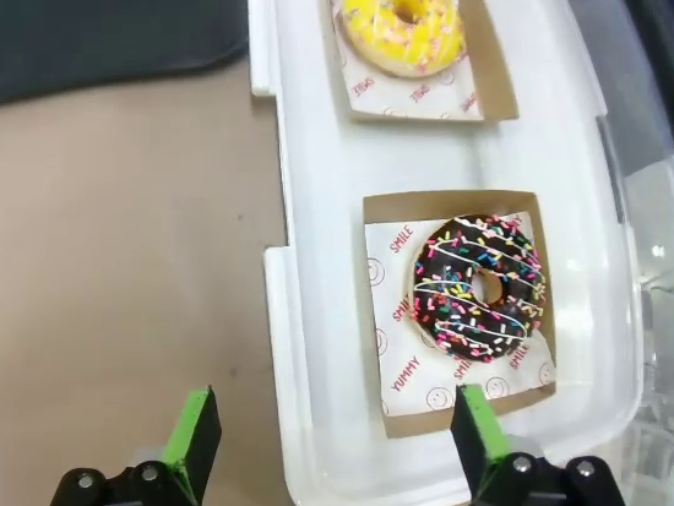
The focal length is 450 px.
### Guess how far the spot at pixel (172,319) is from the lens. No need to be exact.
Around 257 millimetres

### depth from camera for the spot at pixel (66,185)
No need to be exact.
Around 255 millimetres

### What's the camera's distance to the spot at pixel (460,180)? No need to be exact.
Around 277 millimetres

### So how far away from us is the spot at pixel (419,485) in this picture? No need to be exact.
Around 237 millimetres

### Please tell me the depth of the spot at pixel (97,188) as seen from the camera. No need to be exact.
Around 259 millimetres

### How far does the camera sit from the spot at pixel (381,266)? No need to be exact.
Around 257 millimetres

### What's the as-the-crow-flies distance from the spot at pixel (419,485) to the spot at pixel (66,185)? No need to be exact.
Around 292 millimetres

